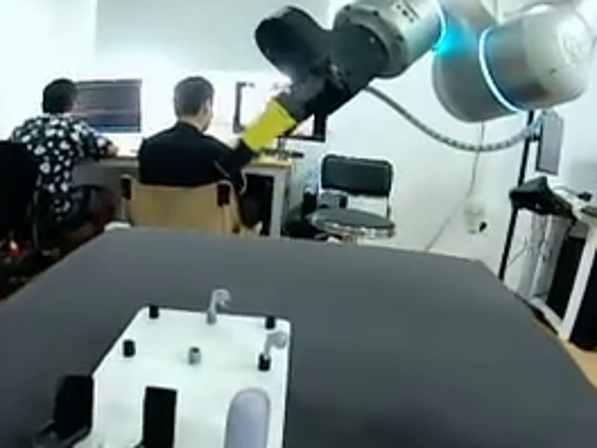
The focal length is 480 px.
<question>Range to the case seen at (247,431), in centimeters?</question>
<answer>~22.7 cm.</answer>
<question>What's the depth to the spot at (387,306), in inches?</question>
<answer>~22.4 in.</answer>
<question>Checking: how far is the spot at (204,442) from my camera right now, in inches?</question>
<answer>~11.3 in.</answer>
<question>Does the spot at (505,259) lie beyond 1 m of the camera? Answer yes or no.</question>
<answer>Yes.</answer>
